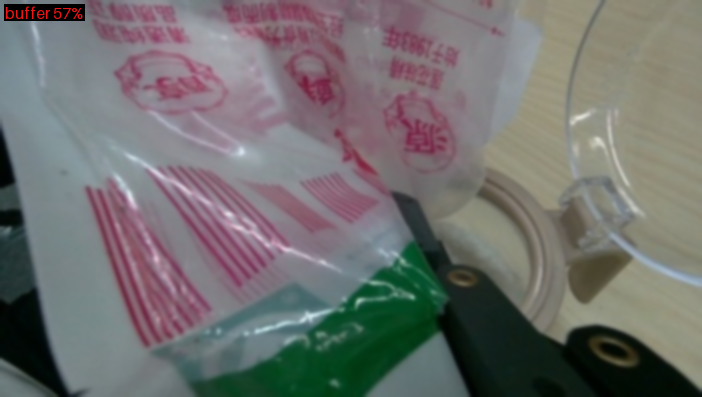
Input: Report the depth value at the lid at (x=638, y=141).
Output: Estimated at 240 millimeters.
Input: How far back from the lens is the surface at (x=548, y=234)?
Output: The depth is 122 millimeters.
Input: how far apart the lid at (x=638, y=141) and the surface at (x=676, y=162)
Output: About 25 millimeters.
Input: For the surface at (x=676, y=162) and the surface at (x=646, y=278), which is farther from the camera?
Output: The more distant is the surface at (x=676, y=162).
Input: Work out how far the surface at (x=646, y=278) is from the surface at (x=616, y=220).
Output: Somewhere around 123 millimeters.
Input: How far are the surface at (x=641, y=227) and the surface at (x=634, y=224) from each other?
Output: 4 millimeters
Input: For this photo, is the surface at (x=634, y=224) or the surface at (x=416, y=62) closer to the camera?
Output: The surface at (x=416, y=62) sits closer.
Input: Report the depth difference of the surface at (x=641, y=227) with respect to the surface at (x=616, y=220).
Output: 101 millimeters, approximately.
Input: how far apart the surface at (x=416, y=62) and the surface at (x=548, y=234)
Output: roughly 74 millimeters
